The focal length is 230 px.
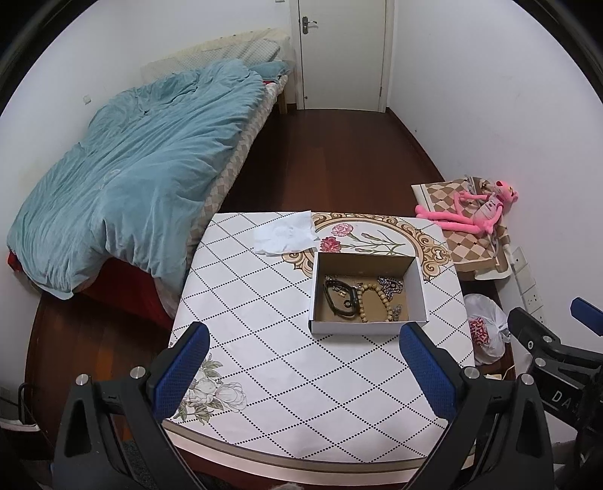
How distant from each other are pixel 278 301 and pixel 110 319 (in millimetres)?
1019

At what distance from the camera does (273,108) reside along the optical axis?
6.761 feet

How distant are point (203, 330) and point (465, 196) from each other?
109.2 centimetres

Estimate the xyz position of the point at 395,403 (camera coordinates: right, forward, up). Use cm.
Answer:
(14.8, 29.4, -23.6)

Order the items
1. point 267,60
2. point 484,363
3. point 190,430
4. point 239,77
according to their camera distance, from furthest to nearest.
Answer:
point 267,60 → point 239,77 → point 484,363 → point 190,430

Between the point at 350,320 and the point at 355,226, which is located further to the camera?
the point at 355,226

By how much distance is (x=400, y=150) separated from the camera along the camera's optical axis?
1556 millimetres

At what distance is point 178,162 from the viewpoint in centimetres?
46.7

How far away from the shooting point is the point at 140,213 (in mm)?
378

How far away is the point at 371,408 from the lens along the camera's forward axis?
294mm

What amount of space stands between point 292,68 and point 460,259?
2.067 m

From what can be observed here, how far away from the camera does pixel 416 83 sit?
4.150 ft

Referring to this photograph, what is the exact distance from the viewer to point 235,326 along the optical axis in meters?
0.384

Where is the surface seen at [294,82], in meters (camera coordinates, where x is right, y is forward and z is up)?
(-0.089, 1.820, 1.719)

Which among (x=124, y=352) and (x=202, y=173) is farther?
(x=124, y=352)

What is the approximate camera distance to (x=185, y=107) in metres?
0.869

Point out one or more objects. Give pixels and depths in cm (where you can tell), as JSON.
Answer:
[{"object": "bead bracelet", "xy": [368, 300]}, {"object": "chain", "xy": [392, 285]}, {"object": "table", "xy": [264, 339], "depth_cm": 37.1}, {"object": "cardboard box", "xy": [417, 290], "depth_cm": 35.2}]

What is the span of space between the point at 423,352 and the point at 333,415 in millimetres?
292
